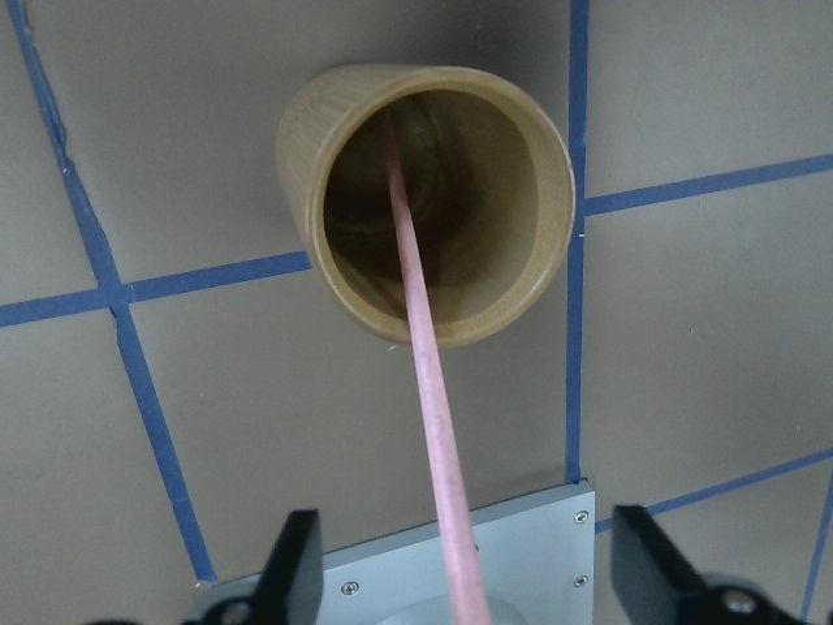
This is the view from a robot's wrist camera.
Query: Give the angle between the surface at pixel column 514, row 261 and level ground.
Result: 86°
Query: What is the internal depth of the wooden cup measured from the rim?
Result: 5 inches
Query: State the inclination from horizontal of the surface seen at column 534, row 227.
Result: 79°
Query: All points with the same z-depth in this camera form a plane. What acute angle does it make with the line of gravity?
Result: 62°
